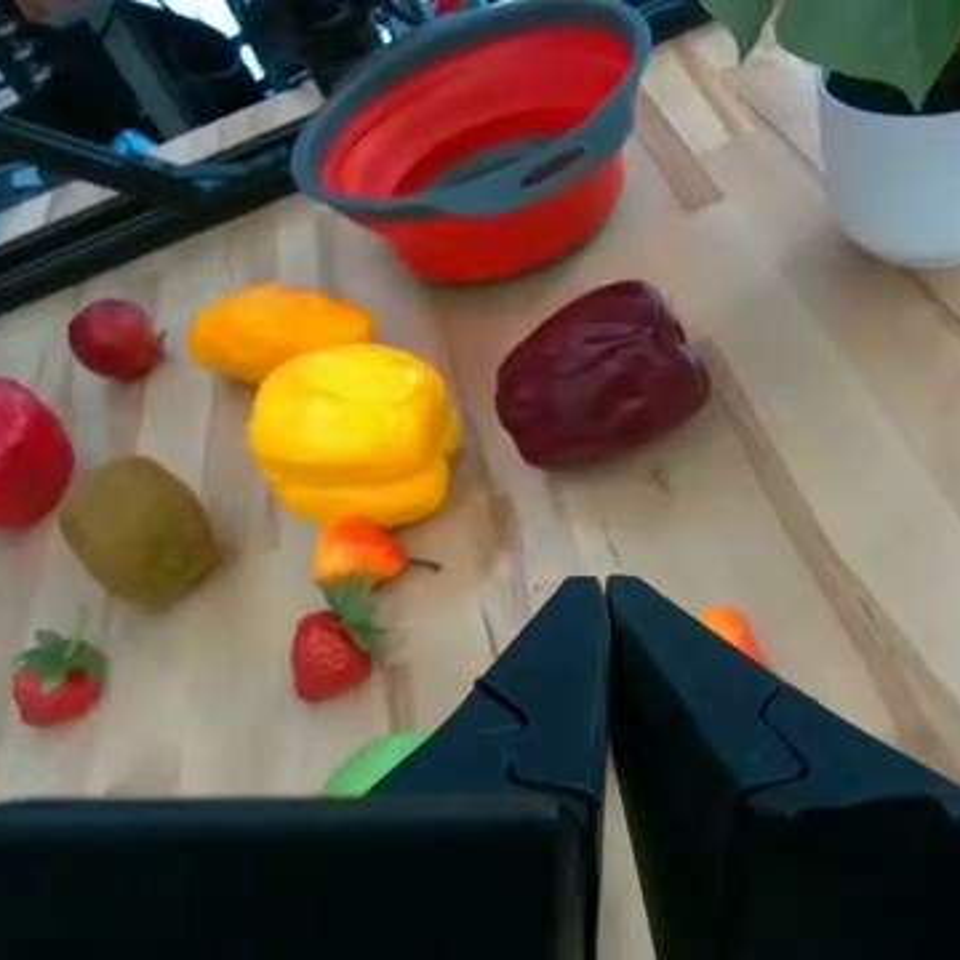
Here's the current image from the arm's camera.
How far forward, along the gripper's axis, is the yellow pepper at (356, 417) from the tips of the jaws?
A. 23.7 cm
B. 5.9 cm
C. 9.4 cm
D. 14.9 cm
A
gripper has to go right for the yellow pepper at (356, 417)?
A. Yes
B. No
B
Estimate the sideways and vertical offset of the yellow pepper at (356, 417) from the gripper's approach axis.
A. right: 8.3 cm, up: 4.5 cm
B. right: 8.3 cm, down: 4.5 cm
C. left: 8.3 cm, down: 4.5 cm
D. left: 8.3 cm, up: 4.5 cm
C
